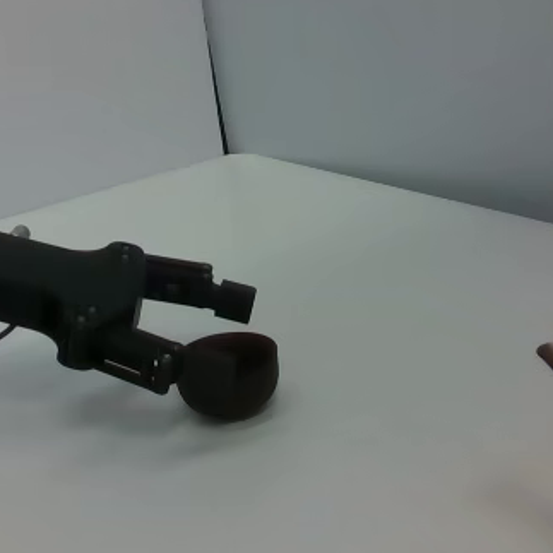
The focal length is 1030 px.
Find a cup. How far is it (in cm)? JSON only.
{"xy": [228, 375], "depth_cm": 47.4}
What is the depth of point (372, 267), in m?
0.659
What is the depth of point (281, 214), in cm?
79.8
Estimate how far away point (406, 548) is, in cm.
38.0
